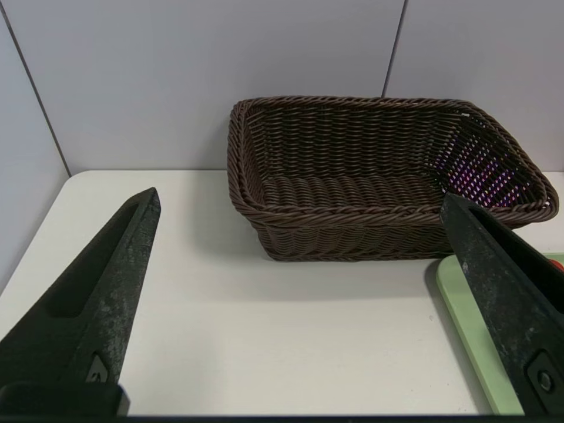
What is the longest dimension of the brown basket at pixel (347, 165), in cm? No need to be exact. Tell me briefly.

29 cm.

Find the distance between the brown basket at pixel (347, 165) and the camera. (in cm) No need to be exact. Tell me briefly.

Estimated at 49 cm.

